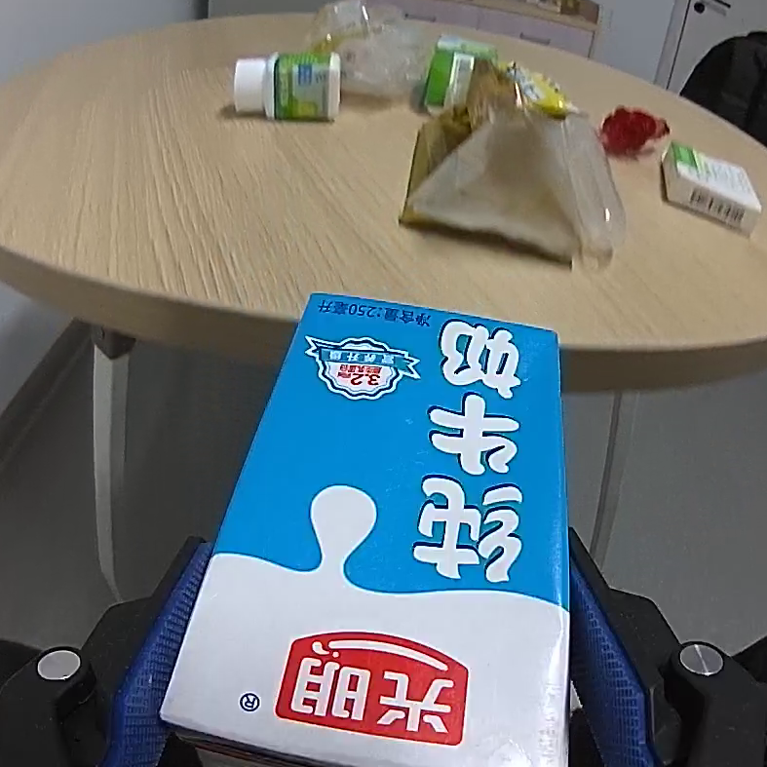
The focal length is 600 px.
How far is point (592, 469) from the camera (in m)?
1.157
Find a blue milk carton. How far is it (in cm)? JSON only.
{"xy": [373, 638], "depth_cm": 8.9}
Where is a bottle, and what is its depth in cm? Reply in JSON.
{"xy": [287, 84], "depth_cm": 33.0}
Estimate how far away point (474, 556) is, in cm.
10.0
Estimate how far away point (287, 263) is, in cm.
22.2
